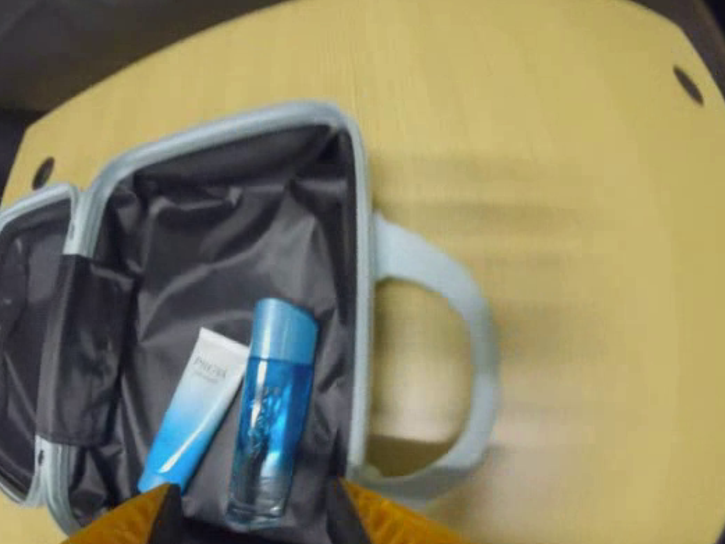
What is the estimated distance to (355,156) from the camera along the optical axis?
27.4 centimetres

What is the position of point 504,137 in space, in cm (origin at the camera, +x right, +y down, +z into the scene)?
(11.5, -12.0, 33.4)

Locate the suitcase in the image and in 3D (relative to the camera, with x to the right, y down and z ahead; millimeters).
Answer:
[180, 341], at (-122, 52, 287)

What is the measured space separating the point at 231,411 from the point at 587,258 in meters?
0.260

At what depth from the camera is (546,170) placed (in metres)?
0.316

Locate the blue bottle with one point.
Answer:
[272, 409]

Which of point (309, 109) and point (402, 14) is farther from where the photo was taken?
point (402, 14)

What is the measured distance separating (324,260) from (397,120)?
6.64 inches

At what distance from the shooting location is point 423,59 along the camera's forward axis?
38.5cm

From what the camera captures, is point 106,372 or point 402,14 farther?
point 402,14

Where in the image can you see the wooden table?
(580, 203)

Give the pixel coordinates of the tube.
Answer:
[195, 409]

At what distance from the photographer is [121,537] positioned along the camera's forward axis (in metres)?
0.085

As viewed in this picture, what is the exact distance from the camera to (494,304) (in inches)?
11.40

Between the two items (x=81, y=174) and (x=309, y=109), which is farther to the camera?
(x=81, y=174)

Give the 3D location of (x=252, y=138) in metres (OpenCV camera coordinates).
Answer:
(-0.071, -0.108, 0.304)

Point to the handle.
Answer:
[457,344]

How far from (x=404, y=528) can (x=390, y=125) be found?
13.14 inches

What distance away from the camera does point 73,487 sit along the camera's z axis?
26.2 cm

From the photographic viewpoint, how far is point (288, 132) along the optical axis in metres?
0.298

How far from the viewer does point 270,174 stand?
31.1cm

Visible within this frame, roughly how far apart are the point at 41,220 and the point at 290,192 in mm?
289
